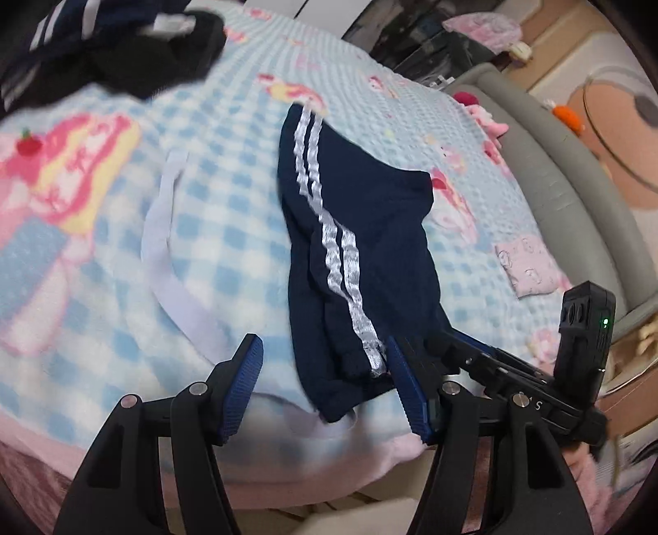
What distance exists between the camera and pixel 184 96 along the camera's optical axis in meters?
0.182

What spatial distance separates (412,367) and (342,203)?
0.163 metres

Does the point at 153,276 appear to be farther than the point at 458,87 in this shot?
No

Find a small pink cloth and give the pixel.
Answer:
(527,267)

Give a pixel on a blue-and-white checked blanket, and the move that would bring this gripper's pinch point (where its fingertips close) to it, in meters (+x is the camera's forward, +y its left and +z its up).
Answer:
(230, 173), offset (0.051, 0.073, 0.114)

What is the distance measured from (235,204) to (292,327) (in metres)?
0.095

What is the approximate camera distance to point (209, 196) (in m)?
0.158

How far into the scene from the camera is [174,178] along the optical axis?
144 mm

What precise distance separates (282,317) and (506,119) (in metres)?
1.440

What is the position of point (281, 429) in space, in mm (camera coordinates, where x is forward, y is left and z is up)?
(116, 22, -83)

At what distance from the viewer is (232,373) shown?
8.4 centimetres

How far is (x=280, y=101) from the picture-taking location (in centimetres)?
30.2

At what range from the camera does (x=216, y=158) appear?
7.08 inches

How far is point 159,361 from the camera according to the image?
97 mm

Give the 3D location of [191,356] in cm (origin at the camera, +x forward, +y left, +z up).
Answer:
(10.6, 6.3, -4.0)

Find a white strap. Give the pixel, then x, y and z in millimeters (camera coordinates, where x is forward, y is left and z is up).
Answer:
(165, 246), at (123, 88, 15)

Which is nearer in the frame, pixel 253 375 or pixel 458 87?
pixel 253 375

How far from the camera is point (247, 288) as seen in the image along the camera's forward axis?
0.140 m

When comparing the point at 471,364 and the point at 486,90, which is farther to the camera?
the point at 486,90
